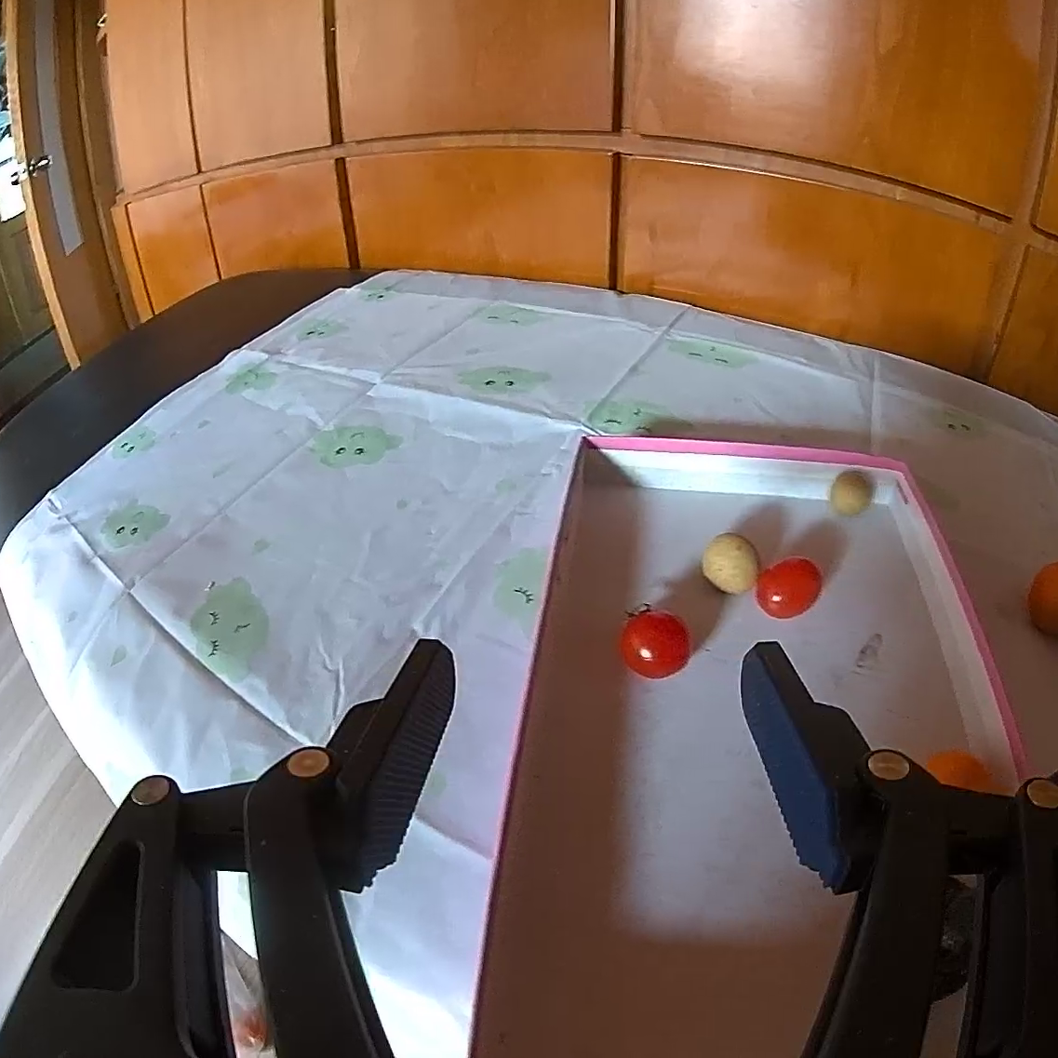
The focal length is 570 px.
After a left-right flip of the picture, where would the orange seen at (1057, 590) sit relative to the pale round fruit seen at (731, 565): right or left?
a) right b) left
=> b
If this photo were printed on thin paper and held up to a light, would the orange seen at (1057, 590) look to the left or right of the red tomato seen at (788, 586) when seen from the back?
a) left b) right
=> a
If the camera panned right, would the red tomato seen at (788, 586)'s distance from the centre of the view grow?
a) yes b) no
=> b
